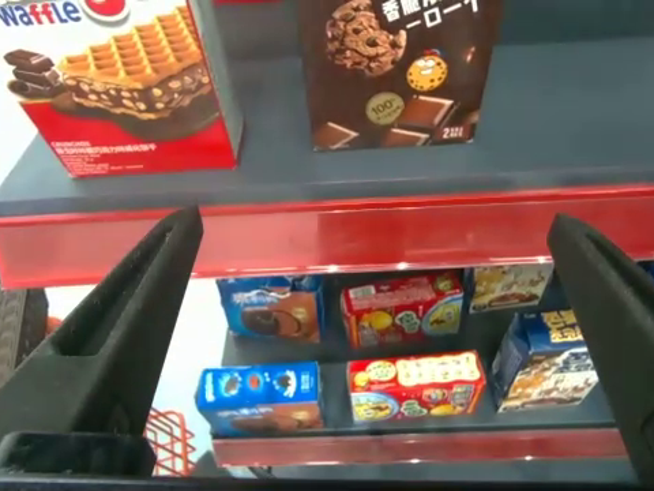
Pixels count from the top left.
Please report the distance between the lens and the surface at [270, 392]. Use inches. Roughly is fine. Tell me briefly. -> 19 inches, roughly.
I need to know if the waffle box at pixel [121, 82] is closer than 5.9 inches to the camera. Return a boolean. -> false
Could you tell me how far apart the brown cookie box at pixel [401, 68] and the waffle box at pixel [121, 82] really are, in inches? Roughly is fine. Answer in a sentence. -> It's about 5 inches.
How far does the brown cookie box at pixel [401, 68] lie from the point of view of this shot, in inches? Roughly is fine. Tell me briefly. -> About 8 inches from the camera.
closer one? the surface at [606, 292] / the surface at [562, 341]
Answer in a sentence. -> That would be the surface at [606, 292].
Depth reading at the surface at [414, 329], in inches? Roughly is fine. Tell me briefly. -> Maybe 23 inches.
is the surface at [481, 289] behind the surface at [47, 203] depth-wise
Return a boolean. -> true
